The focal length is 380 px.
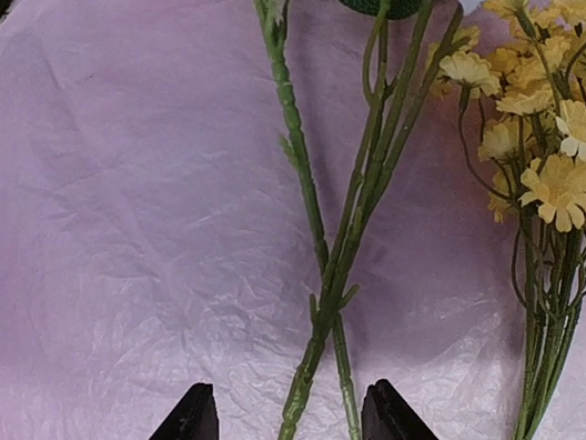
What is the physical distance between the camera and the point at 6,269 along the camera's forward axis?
166mm

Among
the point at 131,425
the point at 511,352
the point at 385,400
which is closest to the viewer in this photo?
the point at 385,400

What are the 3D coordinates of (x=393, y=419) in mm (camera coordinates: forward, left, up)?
(73, -22, -43)

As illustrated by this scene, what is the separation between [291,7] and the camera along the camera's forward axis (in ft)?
0.48

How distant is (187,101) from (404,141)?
0.09 m

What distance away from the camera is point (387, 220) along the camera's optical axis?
0.14 m

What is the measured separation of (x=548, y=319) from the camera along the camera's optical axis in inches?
4.26

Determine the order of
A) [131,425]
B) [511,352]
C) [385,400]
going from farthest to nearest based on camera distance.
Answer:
[131,425], [511,352], [385,400]

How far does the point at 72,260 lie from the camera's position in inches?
6.21

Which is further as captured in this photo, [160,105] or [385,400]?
[160,105]

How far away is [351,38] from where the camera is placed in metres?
0.14

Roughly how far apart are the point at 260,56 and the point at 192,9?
0.148 ft

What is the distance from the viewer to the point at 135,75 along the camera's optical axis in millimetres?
156

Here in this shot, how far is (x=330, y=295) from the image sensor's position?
0.413 feet

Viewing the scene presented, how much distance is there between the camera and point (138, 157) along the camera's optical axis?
153 mm

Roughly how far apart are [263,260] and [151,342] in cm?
6.3

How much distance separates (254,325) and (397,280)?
5.8cm

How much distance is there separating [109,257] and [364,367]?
0.12m

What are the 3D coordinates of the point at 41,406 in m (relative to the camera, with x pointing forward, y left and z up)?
(0.162, 0.140, -0.106)

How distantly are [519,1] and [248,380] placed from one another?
0.546 feet

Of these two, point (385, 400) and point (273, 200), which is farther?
point (273, 200)

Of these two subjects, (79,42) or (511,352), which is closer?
(511,352)

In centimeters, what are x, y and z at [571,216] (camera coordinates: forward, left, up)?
(8.6, -7.8, 0.0)
